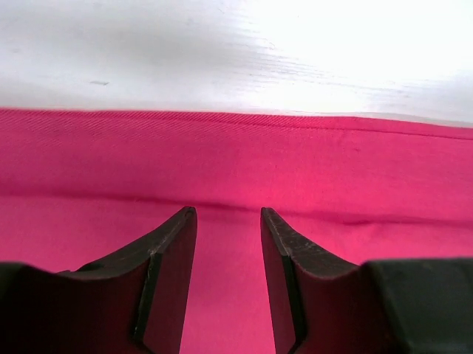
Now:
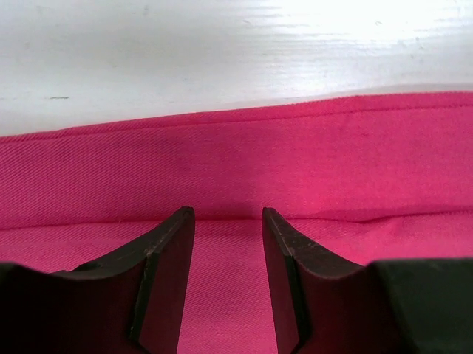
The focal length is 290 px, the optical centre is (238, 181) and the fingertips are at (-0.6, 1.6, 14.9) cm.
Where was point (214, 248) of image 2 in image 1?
[213, 234]
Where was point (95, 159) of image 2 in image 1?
[123, 141]
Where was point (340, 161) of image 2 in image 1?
[334, 169]
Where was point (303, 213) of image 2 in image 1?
[298, 211]
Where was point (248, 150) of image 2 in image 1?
[258, 150]
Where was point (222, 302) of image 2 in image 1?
[217, 287]
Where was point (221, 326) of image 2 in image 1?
[215, 310]
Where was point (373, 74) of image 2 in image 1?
[368, 101]
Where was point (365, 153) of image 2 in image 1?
[355, 165]
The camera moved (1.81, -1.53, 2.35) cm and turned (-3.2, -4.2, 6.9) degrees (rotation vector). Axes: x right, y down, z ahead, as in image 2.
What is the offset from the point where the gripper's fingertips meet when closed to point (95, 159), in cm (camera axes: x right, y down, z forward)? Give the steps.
Same point in image 1: (123, 141)
Lens distortion: small
Without the rotation = (123, 141) rotated by (3.2, 4.2, -6.9) degrees = (141, 138)
Parallax in x = 141 - 95 = 46 px
Pixels from centre = 141 - 238 = -97 px
Depth = (focal length * move right - pixels from centre * move ahead) / parallax = (290 * 1.81 - (-97) * 2.35) / 46 = (524.9 - (-227.95)) / 46 = 752.85 / 46 = 16.4 cm
Right of the camera = (x - centre x) * depth / focal length = (95 - 238) * 16.4 / 290 = -8.1 cm
Down from the camera = (y - centre y) * depth / focal length = (159 - 181) * 16.4 / 290 = -1.2 cm
Offset = (right, down, depth) - fingertips = (-8.1, -1.2, 16.4) - (-0.6, 1.6, 14.9) = (-7.5, -2.8, 1.5) cm
Would the fingertips close on that exact spot? no
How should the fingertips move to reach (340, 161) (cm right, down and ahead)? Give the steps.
Same point in image 1: (334, 169)
Lens distortion: small
Without the rotation = (334, 169) rotated by (3.2, 4.2, -6.9) degrees = (356, 139)
Parallax in y = 139 - 161 = -22 px
Pixels from centre = 139 - 181 = -42 px
Depth = (focal length * move down - pixels from centre * move ahead) / parallax = (290 * (-1.53) - (-42) * 2.35) / (-22) = (-443.7 - (-98.7)) / (-22) = -345 / (-22) = 15.7 cm
Right of the camera = (x - centre x) * depth / focal length = (340 - 238) * 15.7 / 290 = 5.5 cm
Down from the camera = (y - centre y) * depth / focal length = (161 - 181) * 15.7 / 290 = -1.1 cm
Offset = (right, down, depth) - fingertips = (5.5, -1.1, 15.7) - (-0.6, 1.6, 14.9) = (6.1, -2.7, 0.8) cm
Would the fingertips close on that exact spot? no
